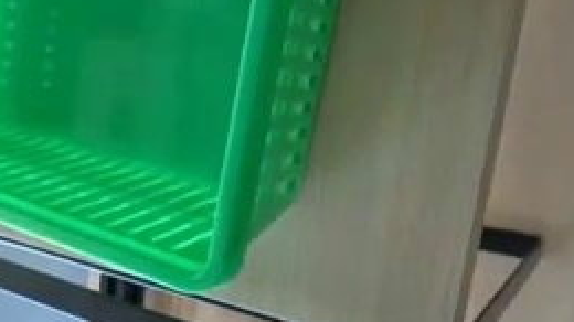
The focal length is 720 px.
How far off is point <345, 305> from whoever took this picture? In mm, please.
The depth is 209 mm.

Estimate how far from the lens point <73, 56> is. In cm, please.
The depth is 24.4 cm.

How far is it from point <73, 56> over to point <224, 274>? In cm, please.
Best guess: 12.0 cm.

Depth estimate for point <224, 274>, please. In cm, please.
Approximately 15.8 cm.

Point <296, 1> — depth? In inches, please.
Around 6.7 in.

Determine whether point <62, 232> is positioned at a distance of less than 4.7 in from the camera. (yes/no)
No

